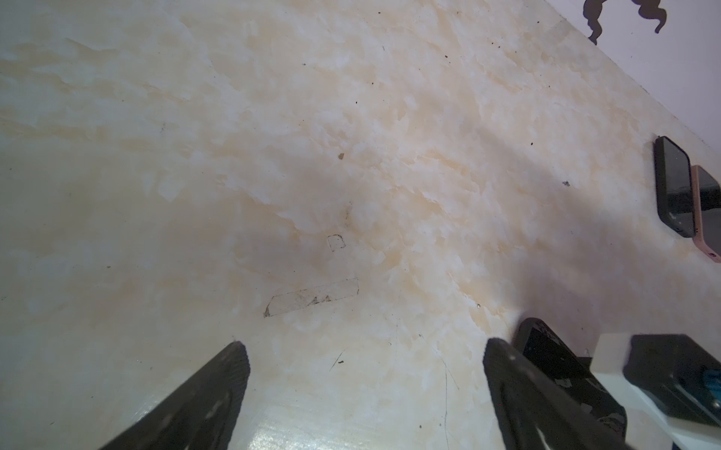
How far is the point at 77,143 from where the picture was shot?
0.510 feet

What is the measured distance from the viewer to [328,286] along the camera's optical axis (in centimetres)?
18.9

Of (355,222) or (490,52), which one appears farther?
(490,52)

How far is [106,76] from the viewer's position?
0.169 metres

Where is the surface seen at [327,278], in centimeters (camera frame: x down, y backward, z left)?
(4.5, -19.0, 2.8)

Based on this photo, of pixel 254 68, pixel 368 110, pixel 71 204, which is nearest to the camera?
pixel 71 204

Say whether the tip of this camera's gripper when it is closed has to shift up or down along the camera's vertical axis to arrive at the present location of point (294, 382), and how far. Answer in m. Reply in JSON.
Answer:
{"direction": "down", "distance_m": 0.054}

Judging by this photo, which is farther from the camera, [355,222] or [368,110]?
[368,110]

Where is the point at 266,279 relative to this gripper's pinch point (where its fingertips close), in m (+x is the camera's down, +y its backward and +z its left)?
(-0.009, -0.081, 0.068)

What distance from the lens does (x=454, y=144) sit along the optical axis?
264 mm

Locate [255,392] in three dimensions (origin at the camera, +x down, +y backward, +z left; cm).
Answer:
(10.5, -15.9, 6.9)

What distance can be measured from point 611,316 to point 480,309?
0.187 meters

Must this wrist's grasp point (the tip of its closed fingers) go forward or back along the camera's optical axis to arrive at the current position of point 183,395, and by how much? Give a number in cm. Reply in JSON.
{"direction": "back", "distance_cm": 2.8}

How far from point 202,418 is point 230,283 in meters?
0.104

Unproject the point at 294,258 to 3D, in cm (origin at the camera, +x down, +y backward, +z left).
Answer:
(3.0, -18.4, 5.2)

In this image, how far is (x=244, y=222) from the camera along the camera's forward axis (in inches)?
7.02

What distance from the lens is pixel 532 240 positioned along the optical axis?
0.272m

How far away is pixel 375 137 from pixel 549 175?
0.745 feet

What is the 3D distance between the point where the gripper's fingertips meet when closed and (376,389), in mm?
113

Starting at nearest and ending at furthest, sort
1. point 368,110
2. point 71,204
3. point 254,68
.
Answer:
point 71,204
point 254,68
point 368,110

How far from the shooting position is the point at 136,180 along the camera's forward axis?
0.162 meters

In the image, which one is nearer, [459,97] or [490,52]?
[459,97]

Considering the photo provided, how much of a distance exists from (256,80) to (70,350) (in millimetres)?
197

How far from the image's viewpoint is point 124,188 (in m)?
0.159

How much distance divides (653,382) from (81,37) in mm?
398

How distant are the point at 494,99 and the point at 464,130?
70 millimetres

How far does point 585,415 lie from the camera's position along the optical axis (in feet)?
0.199
